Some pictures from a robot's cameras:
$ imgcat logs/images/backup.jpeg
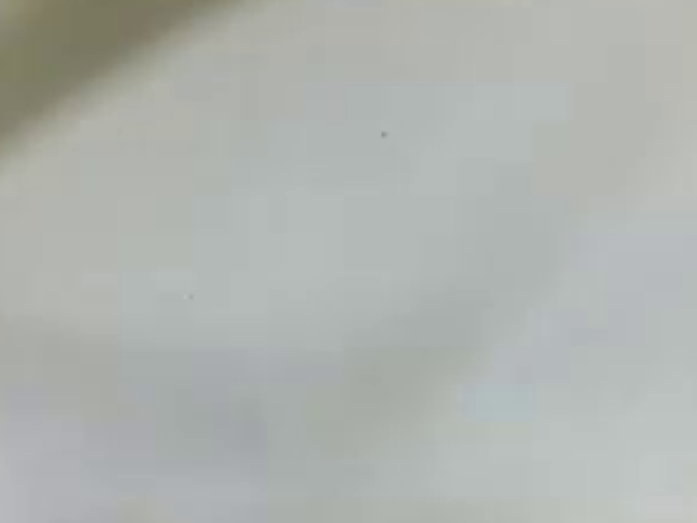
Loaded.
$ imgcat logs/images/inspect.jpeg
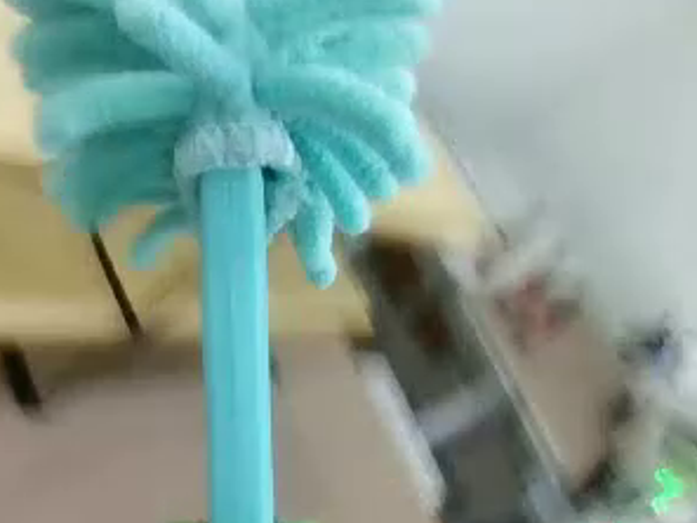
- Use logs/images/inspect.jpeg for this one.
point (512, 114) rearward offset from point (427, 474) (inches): 62.0
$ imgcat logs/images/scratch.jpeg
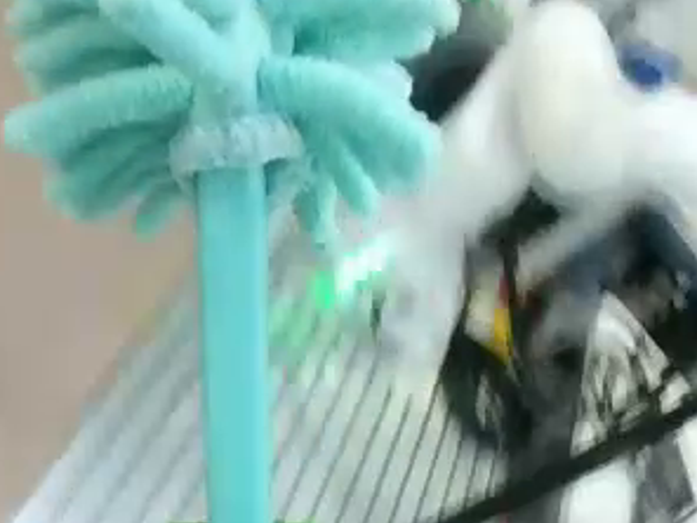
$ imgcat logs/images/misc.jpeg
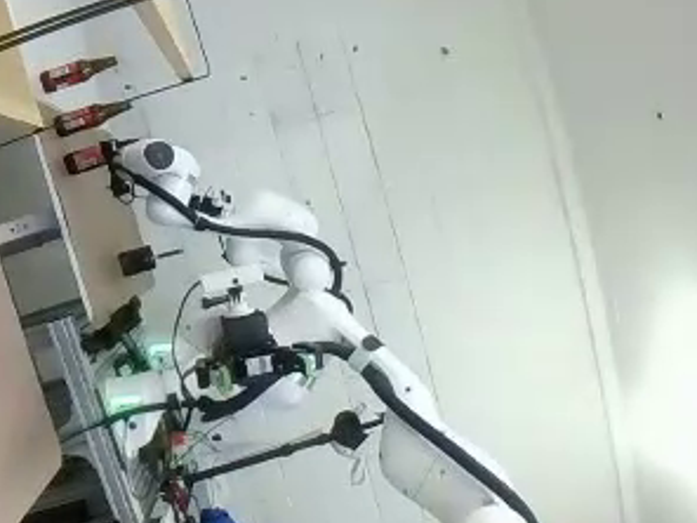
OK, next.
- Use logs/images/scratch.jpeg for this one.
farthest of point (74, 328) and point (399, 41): point (74, 328)
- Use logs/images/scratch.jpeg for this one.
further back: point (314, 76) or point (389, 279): point (389, 279)
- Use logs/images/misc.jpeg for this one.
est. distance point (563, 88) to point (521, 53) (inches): 12.6
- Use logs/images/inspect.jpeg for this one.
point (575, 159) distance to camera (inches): 148.8
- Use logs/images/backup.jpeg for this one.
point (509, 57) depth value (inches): 9.9
